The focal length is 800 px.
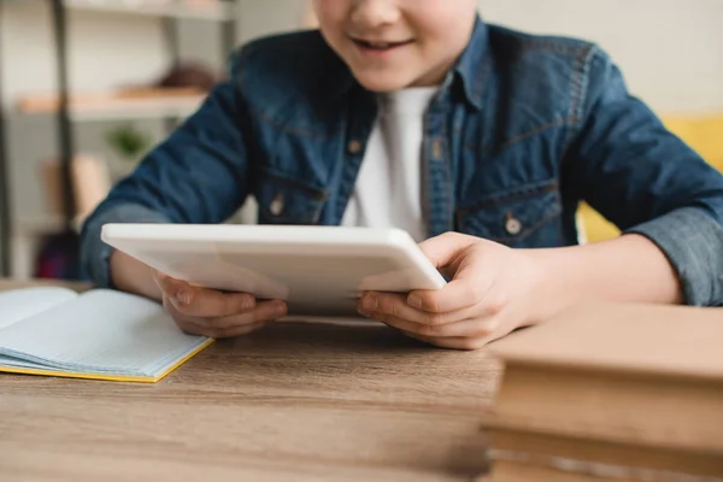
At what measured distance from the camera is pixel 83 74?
10.1 feet

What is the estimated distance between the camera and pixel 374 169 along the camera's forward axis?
1050 millimetres

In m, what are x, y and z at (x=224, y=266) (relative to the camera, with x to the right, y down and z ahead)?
(-0.09, 0.02, 0.54)

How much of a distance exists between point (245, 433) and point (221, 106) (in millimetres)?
714

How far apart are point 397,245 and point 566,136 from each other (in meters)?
0.58

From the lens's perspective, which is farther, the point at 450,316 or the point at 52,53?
the point at 52,53

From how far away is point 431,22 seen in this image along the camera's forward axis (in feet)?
2.91

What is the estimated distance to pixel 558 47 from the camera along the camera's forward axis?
99cm

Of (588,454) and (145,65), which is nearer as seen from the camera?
(588,454)

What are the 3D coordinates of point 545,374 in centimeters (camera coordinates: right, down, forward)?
(8, 6, 34)

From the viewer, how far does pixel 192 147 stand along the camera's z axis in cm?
105

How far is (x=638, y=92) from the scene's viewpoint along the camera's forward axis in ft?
7.09

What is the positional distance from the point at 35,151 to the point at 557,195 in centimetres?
246

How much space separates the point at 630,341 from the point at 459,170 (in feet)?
2.17

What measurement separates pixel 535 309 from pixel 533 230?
31cm

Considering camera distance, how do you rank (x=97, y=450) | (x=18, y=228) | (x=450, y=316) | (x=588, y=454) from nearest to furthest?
(x=588, y=454) → (x=97, y=450) → (x=450, y=316) → (x=18, y=228)

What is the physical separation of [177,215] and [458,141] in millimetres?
365

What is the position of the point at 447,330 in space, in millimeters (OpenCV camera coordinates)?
(65, 68, 603)

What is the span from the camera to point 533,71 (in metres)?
0.98

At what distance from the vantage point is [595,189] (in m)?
0.95

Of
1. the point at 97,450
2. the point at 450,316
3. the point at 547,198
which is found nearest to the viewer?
the point at 97,450

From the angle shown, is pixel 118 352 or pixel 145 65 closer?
pixel 118 352

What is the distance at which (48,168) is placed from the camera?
8.39 ft
